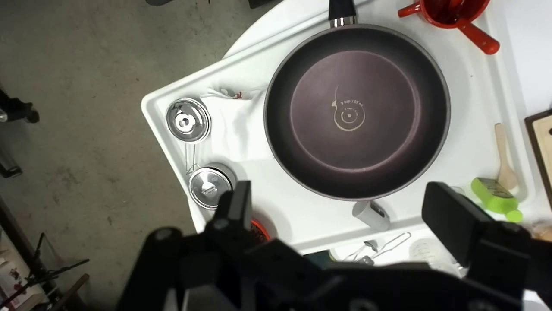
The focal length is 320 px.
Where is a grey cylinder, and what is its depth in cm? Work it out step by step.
Location: (372, 214)
Endpoints: (366, 224), (378, 205)
Size in pixels = √((378 − 366)² + (224 − 205)²) = 22 px
Physical size ≈ 4.7 cm
Depth = focal length × physical size / size in pixels = 320 × 4.7 / 22 = 68.4 cm
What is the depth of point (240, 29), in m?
1.339
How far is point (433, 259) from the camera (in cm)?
65.8
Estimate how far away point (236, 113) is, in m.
0.631
